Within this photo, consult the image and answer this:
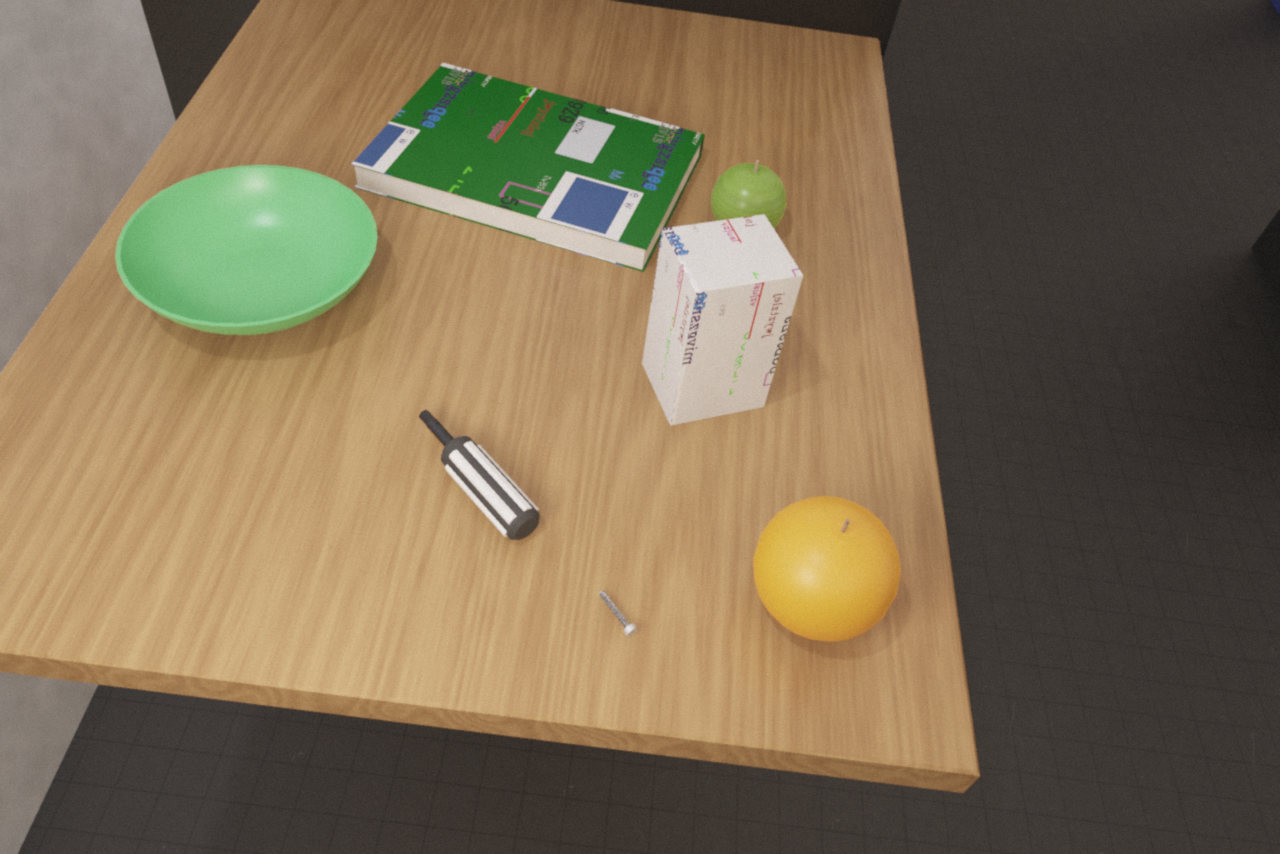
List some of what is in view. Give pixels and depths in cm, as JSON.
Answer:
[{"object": "book", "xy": [533, 165], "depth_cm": 80.9}, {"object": "bowl", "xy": [247, 249], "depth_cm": 73.9}]

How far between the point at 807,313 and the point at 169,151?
535 millimetres

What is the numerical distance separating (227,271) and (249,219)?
0.051m

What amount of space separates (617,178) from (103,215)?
644mm

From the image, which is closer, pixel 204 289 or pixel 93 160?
pixel 204 289

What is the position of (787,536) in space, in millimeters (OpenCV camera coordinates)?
(81, 60, 545)

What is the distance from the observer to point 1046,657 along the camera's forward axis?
1.384m

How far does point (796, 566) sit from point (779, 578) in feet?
0.042

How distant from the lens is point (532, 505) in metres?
0.599

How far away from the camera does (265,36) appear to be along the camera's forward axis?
93.4 centimetres

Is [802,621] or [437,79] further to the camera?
[437,79]

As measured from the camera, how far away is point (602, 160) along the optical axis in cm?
82.3

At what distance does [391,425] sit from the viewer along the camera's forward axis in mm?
651

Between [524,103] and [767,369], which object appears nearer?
[767,369]

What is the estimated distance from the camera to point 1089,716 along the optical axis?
1333 millimetres

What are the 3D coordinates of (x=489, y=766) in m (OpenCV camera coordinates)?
(-0.184, 0.415, 1.208)

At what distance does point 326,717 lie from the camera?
122.6 cm

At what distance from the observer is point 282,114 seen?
858mm
